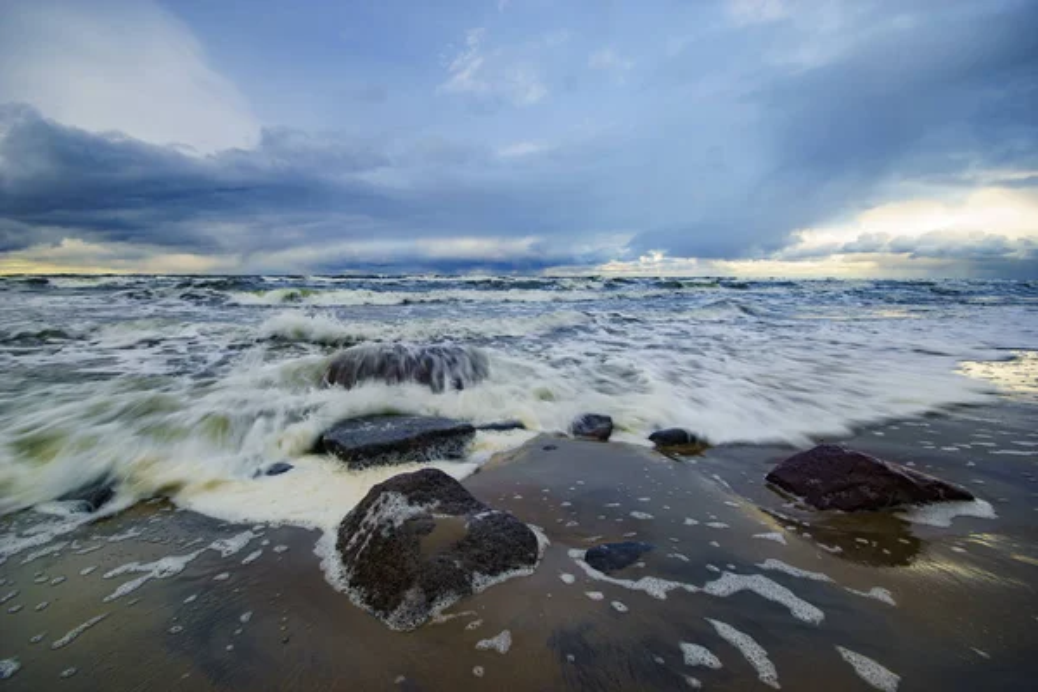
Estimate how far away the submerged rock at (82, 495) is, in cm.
302.0
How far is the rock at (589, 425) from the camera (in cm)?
418.2
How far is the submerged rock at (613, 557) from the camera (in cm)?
215.4
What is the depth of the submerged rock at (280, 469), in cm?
339.8
